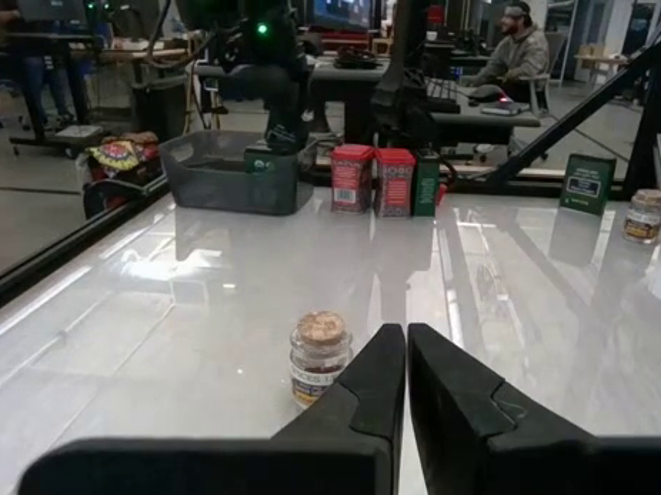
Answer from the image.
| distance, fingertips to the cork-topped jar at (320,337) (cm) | 17.6 |
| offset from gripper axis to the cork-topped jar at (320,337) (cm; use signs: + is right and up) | (-3.7, -8.3) |
